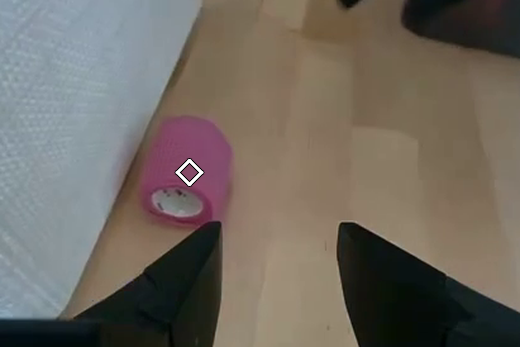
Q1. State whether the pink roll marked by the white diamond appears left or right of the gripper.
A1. left

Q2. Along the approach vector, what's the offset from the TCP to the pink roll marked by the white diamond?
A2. 12.7 cm

